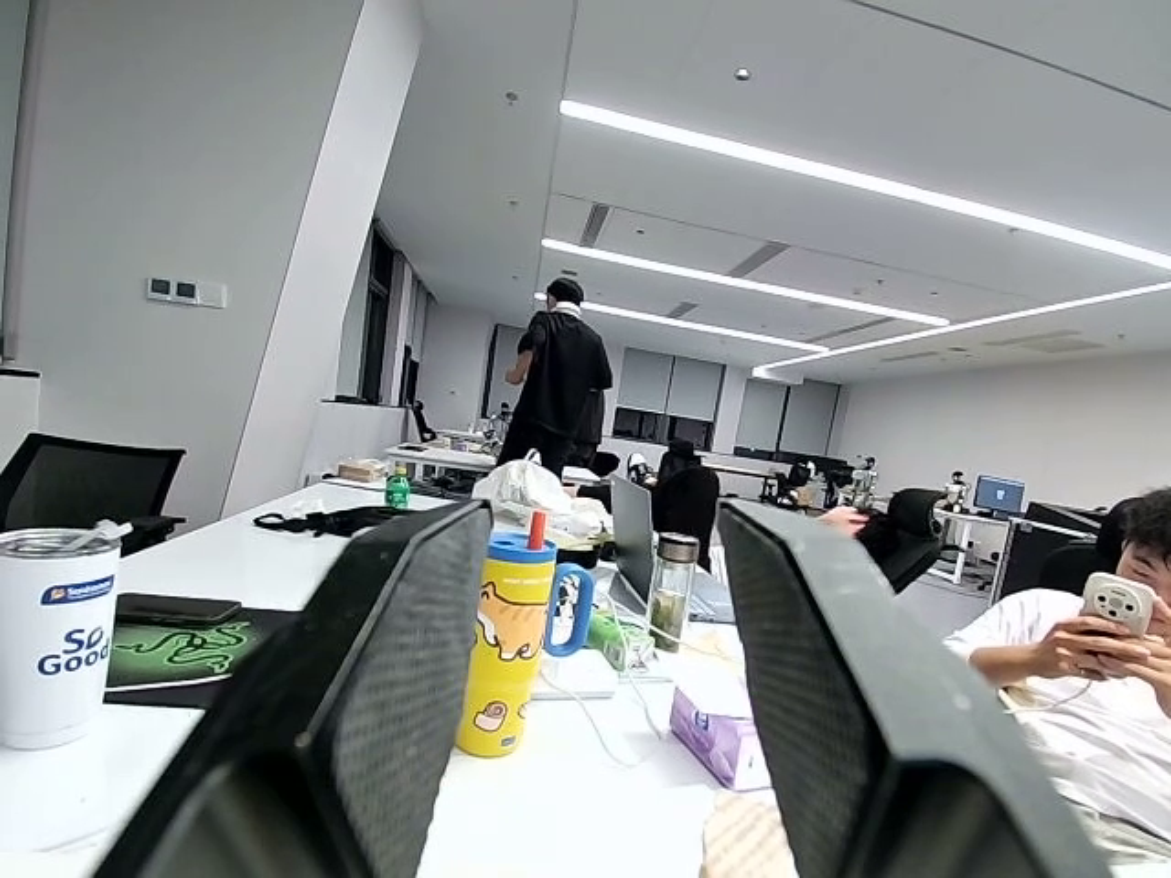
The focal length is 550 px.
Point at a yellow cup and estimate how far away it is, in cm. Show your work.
Location: (518, 595)
Edges: (511, 751), (543, 545)
Apparent span = sqrt((543 - 511)**2 + (751 - 545)**2) = 208 px
True span ~ 20.9 cm
Depth = focal length * true span / apparent span = 550 * 20.9 / 208 = 55.3 cm
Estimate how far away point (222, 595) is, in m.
0.83
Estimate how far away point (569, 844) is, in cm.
44.4
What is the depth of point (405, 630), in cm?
6.8
